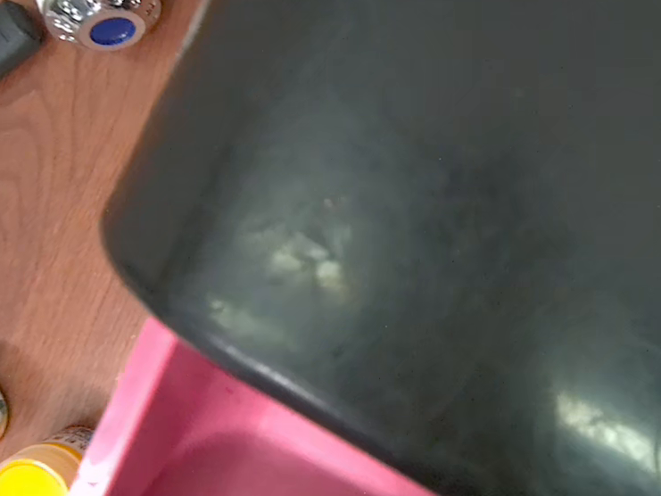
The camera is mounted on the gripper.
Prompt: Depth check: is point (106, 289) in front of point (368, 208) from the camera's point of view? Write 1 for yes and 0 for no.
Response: 0

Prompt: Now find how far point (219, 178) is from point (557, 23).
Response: about 4.4 centimetres

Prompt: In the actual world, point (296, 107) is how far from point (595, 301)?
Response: about 4.2 centimetres

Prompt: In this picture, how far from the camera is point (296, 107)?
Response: about 7.8 centimetres

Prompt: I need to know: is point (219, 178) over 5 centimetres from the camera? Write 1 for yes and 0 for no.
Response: 1

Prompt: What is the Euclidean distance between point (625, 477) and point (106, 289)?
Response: about 25.3 centimetres

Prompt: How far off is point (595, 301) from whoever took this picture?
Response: about 6.8 centimetres

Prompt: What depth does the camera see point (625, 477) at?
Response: about 6.5 centimetres

